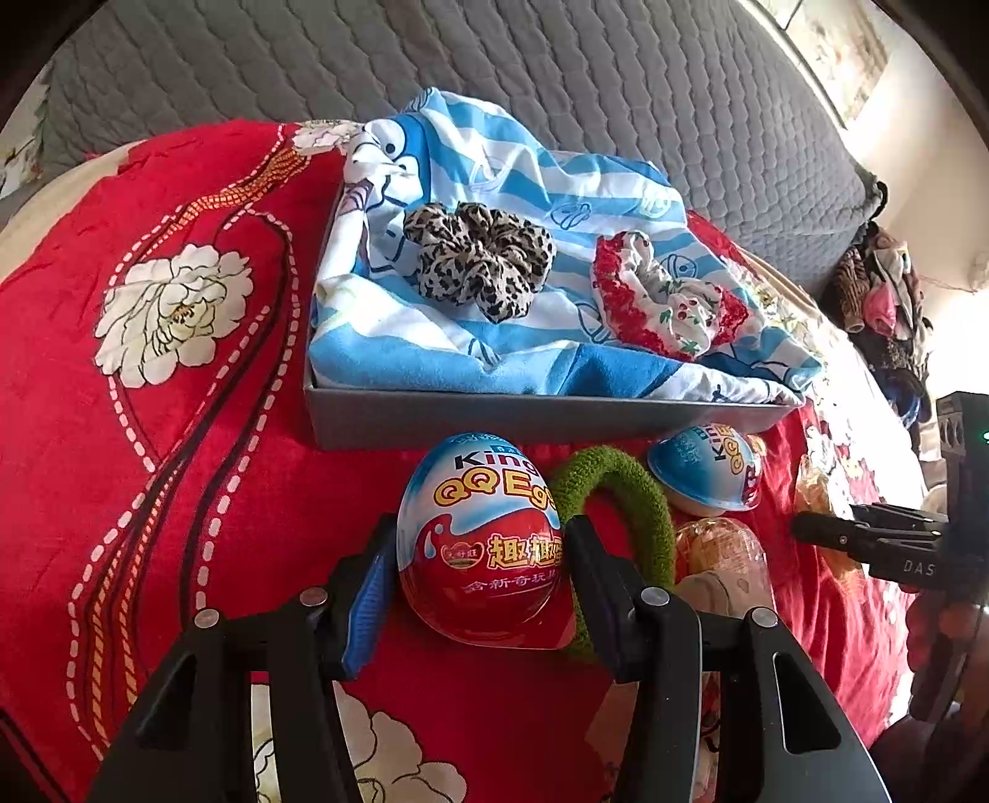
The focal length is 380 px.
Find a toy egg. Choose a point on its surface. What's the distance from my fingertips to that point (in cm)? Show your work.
Where the fingertips would meet: pixel (482, 523), depth ≈ 13.1 cm
Toy egg: pixel (479, 522), depth ≈ 8.9 cm
Forward = object depth - fingertip depth = 8.9 - 13.1 = -4.2 cm
Right of the fingertips ≈ -0.1 cm
Down from the fingertips ≈ -1.1 cm
Total distance = √(forward² + right² + down²) = √((-4.2)² + (-0.1)² + (-1.1)²) = 4.3 cm
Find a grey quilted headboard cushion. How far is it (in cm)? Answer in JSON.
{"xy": [729, 163], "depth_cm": 45.2}
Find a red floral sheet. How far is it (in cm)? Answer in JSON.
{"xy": [166, 489], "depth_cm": 9.4}
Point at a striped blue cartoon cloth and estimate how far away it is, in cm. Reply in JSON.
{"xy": [451, 149], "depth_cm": 19.3}
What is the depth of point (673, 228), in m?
0.268
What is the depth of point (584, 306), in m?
0.208
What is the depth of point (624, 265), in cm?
21.2
